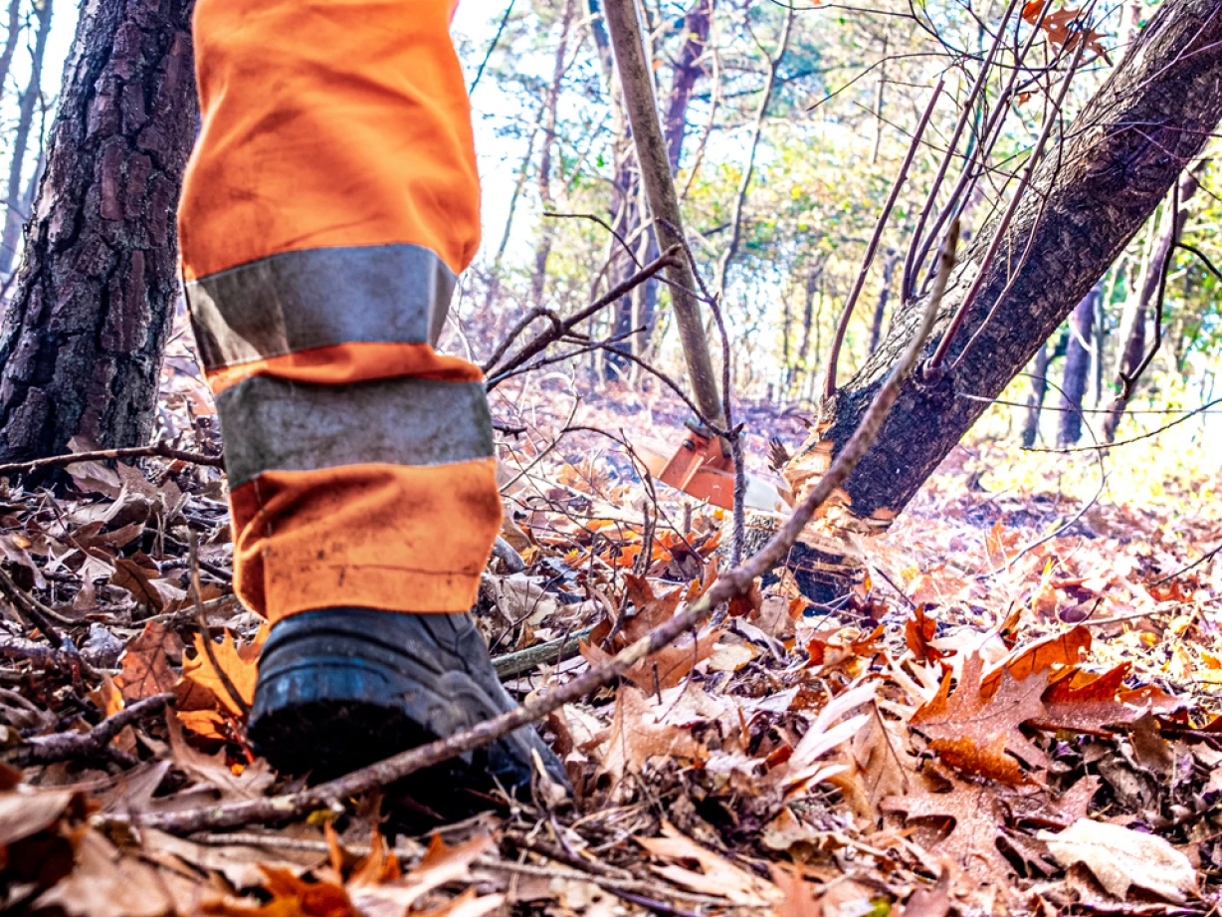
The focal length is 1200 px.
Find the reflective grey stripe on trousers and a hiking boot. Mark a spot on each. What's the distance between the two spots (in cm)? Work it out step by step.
Reflective grey stripe on trousers: pixel (351, 423), depth ≈ 88.9 cm
Hiking boot: pixel (384, 697), depth ≈ 81.8 cm
Difference in the image plane ≈ 19.7 cm
Depth difference = 88.9 - 81.8 = 7.1 cm
Distance = √(difference in the image plane² + depth difference²) = √(19.7² + 7.1²) = 20.9 cm
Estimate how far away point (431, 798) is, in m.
0.89
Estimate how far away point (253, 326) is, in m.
0.91
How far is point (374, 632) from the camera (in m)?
0.85
